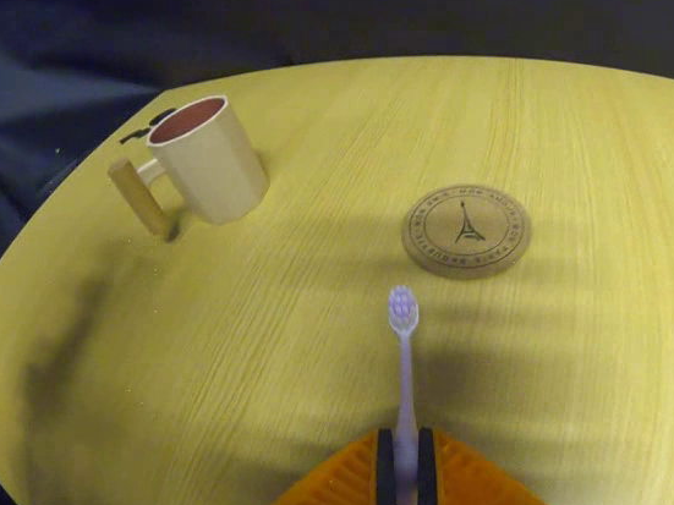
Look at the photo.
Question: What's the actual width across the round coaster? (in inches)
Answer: 3.7 inches

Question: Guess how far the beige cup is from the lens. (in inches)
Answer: 10.4 inches

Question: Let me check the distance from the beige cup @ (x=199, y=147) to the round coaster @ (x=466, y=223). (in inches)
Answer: 8.4 inches

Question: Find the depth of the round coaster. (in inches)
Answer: 11.1 inches

